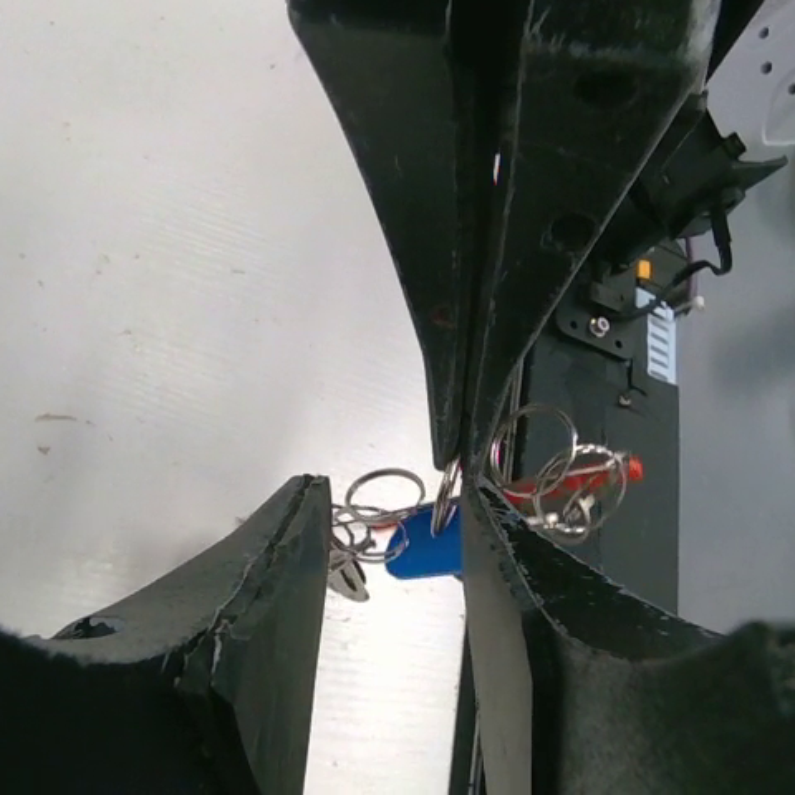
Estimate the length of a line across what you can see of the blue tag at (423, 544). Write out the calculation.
Physical size ≈ 2.1 cm
Edges: (423, 505), (423, 577)
Size in the image = 577 − 505 = 72 px
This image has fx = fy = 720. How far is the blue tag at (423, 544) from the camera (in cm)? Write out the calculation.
Distance = focal length × physical size / size in the image = 720 × 2.1 / 72 = 21.0 cm
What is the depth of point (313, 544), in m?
0.122
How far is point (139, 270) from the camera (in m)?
0.385
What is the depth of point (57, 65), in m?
0.402
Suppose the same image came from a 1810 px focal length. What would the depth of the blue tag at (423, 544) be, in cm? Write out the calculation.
Distance = focal length × physical size / size in the image = 1810 × 2.1 / 72 = 52.8 cm
